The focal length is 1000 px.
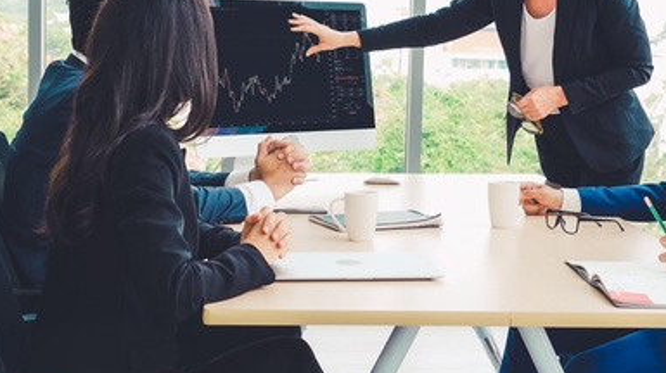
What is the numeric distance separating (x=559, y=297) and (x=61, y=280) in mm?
785

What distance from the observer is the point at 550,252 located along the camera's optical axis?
6.45 ft

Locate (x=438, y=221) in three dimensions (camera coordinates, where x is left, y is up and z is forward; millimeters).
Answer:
(-240, -81, 2265)

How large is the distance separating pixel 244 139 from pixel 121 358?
3.82ft

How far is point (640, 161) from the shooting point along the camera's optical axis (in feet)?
9.91

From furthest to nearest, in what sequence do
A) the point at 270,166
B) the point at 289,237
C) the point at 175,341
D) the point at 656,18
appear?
the point at 656,18, the point at 270,166, the point at 289,237, the point at 175,341

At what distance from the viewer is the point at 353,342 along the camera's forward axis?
158 inches

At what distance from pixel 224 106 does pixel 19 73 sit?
6.97 ft

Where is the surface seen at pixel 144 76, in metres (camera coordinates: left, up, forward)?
(0.30, 0.17, 1.61)

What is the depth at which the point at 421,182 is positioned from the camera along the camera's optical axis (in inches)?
118

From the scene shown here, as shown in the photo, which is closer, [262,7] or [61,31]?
[262,7]

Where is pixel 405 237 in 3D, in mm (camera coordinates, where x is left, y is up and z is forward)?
(-156, -109, 2143)

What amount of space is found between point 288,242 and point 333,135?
1053 millimetres

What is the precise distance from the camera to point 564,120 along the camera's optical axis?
2.91 meters

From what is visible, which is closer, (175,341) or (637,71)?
(175,341)

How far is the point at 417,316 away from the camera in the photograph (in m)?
1.52

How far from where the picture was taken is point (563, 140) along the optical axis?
3000 mm

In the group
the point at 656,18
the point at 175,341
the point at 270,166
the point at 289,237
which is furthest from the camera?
the point at 656,18

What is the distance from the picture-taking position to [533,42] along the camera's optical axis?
3009mm

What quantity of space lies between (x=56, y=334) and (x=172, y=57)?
0.47 meters

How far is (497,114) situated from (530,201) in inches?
77.8

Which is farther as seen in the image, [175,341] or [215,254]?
[215,254]

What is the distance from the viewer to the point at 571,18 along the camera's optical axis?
289cm
